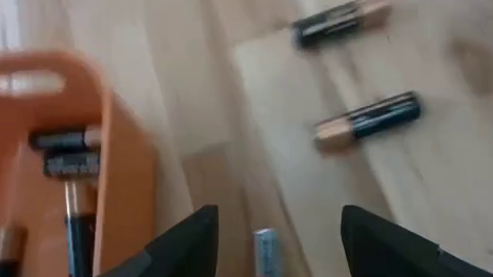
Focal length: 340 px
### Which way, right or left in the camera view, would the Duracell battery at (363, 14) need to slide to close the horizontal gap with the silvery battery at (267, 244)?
left

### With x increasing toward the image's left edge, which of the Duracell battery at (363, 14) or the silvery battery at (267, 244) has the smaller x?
the Duracell battery

